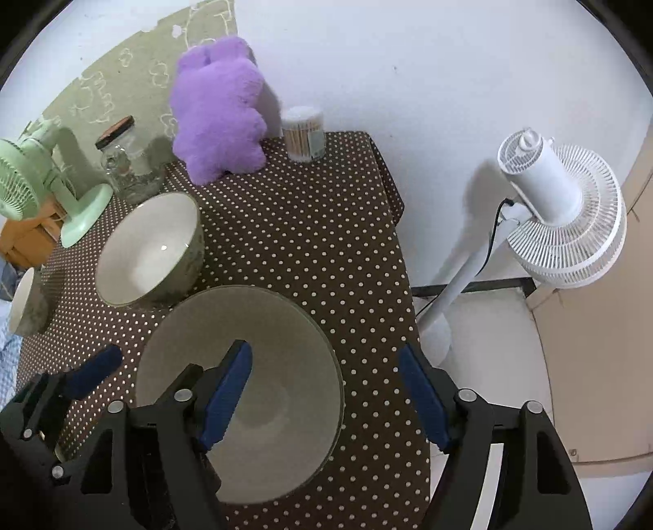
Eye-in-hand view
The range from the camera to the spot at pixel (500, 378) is 76.2 centimetres.
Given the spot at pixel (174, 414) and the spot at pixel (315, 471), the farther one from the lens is the spot at pixel (315, 471).
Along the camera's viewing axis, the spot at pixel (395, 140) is 38.9 centimetres out.
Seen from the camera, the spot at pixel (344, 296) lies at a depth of 21.3 centimetres.
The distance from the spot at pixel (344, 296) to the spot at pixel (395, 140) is 33.4 centimetres.
